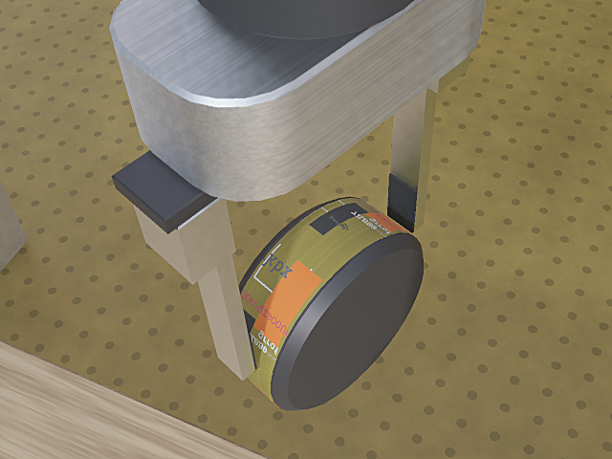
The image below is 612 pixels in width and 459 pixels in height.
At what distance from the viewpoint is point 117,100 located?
1.762 m

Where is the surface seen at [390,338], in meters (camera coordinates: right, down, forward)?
(0.036, 0.046, 0.354)

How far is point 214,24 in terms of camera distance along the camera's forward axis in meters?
0.196

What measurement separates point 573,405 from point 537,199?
425 mm

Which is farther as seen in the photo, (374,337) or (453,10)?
(374,337)

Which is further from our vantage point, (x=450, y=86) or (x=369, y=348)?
(x=450, y=86)

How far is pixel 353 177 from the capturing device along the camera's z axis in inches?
62.63

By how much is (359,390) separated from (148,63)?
115.0cm

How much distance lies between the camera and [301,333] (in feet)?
0.949

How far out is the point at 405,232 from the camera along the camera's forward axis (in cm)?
31.5

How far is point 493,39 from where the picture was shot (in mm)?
1846

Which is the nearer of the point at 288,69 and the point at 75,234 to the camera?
the point at 288,69

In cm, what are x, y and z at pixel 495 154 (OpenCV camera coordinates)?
(37.1, -14.7, 161.6)

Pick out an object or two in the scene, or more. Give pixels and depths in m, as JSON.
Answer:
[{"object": "can", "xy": [327, 300], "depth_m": 0.288}]

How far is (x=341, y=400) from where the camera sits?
1.286m

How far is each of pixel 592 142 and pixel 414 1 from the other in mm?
1529

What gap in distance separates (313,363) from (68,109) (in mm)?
1558

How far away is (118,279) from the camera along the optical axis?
1.454 m
